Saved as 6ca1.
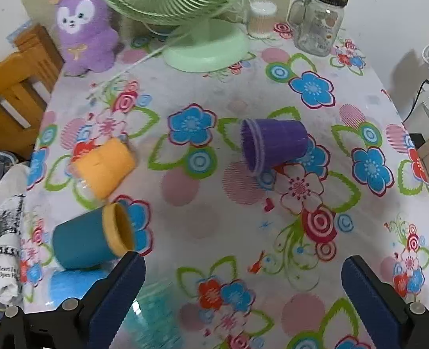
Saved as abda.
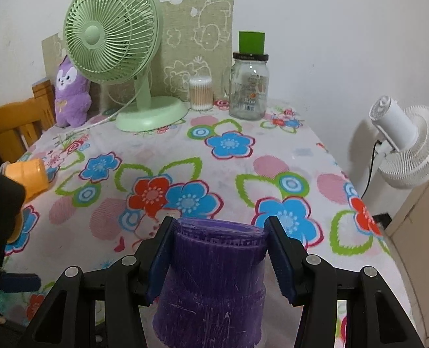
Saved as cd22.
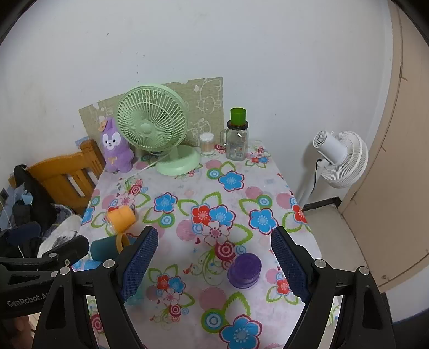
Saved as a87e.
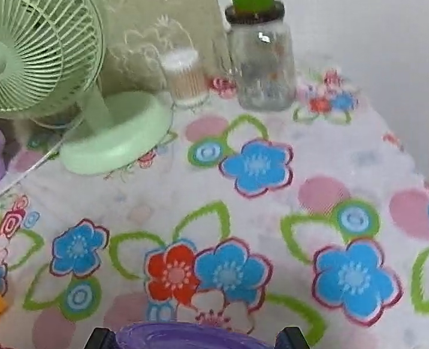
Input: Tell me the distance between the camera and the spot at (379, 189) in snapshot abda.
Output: 792 mm
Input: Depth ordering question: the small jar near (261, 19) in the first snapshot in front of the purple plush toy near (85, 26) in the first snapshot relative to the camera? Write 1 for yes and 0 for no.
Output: 0
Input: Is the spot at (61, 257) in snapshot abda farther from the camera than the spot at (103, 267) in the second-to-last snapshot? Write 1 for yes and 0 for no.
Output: 1
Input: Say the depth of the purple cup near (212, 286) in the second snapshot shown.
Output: 80 mm
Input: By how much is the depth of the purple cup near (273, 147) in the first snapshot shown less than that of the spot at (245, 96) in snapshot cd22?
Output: 338 mm
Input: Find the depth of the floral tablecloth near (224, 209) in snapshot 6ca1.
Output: 307 mm
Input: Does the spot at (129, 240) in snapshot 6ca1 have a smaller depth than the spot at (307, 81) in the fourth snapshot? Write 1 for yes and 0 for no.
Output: 1
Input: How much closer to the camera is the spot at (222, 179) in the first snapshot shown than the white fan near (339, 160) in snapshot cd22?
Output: 291 mm
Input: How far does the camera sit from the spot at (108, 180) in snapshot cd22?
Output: 595 mm
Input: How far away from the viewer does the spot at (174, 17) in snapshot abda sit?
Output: 382 mm
